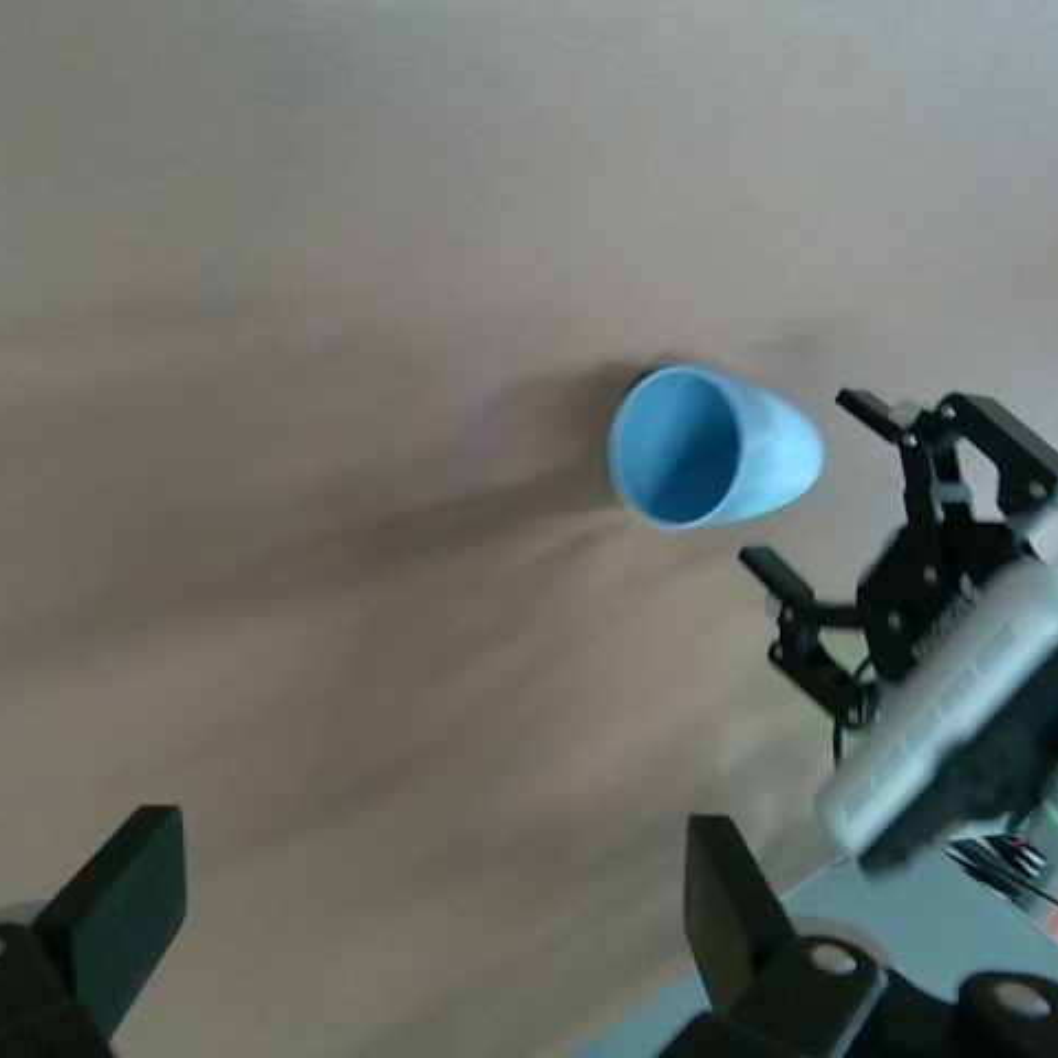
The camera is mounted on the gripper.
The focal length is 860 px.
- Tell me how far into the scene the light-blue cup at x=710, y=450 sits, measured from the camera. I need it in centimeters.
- 44.0 cm
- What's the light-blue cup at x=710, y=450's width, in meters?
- 0.073 m
